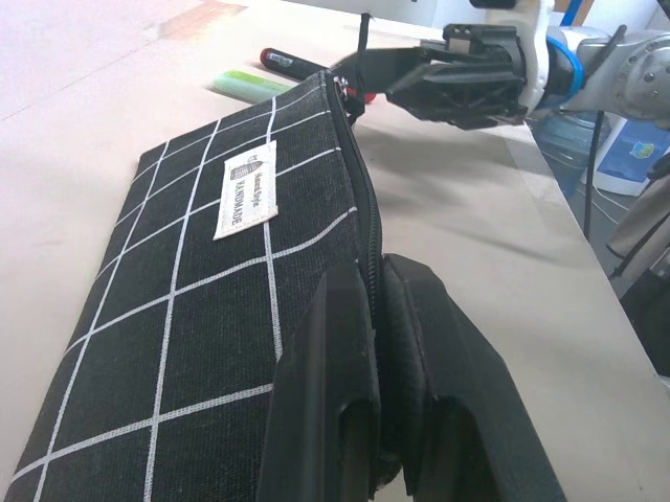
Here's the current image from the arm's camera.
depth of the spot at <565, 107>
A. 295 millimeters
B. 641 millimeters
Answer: A. 295 millimeters
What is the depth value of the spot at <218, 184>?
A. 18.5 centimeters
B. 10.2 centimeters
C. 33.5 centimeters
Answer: A. 18.5 centimeters
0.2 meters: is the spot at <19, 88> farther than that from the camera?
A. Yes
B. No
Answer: A. Yes
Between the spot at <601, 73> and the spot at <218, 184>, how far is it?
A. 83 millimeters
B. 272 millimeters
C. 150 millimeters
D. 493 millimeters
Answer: B. 272 millimeters
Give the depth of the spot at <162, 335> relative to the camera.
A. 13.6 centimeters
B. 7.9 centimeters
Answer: A. 13.6 centimeters
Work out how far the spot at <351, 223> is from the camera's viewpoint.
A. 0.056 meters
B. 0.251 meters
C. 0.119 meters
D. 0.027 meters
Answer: C. 0.119 meters
